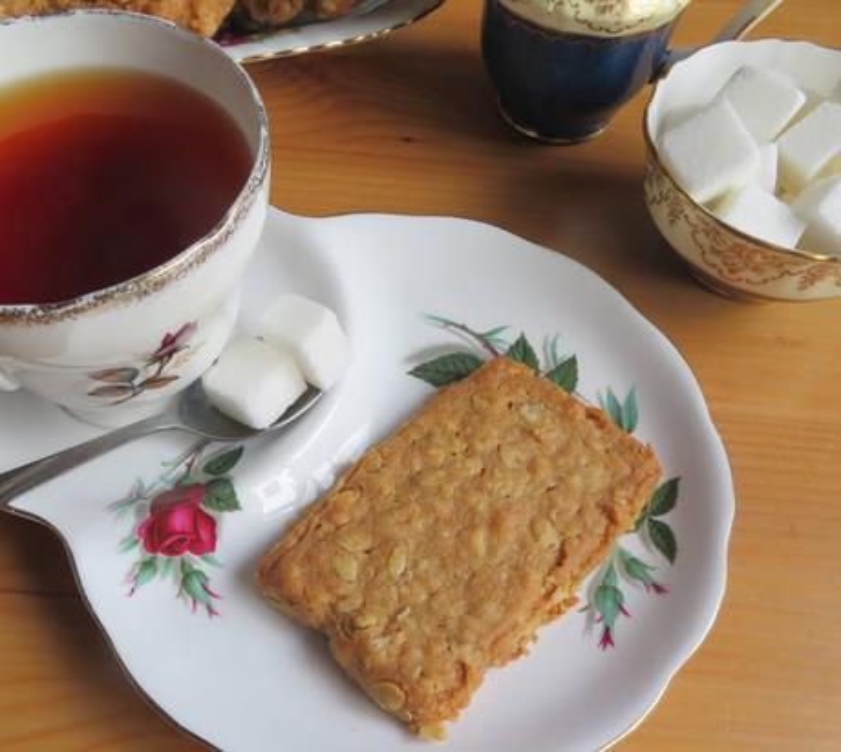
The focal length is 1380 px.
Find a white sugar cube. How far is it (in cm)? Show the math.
Pixel: (710, 152)
Endpoints: (679, 182), (743, 125)
Span in the image = √((743 − 679)² + (182 − 125)²) = 86 px
Physical span ≈ 1.9 cm
Distance from the camera = focal length × physical span / span in the image = 1380 × 1.9 / 86 = 30.5 cm
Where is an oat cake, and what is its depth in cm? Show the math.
Pixel: (459, 537)
Endpoints: (331, 650), (606, 416)
Span in the image = √((606 − 331)² + (650 − 416)²) = 361 px
Physical span ≈ 7.0 cm
Distance from the camera = focal length × physical span / span in the image = 1380 × 7.0 / 361 = 26.8 cm
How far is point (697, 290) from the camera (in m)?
0.328
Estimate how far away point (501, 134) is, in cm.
35.9
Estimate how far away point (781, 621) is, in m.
0.277
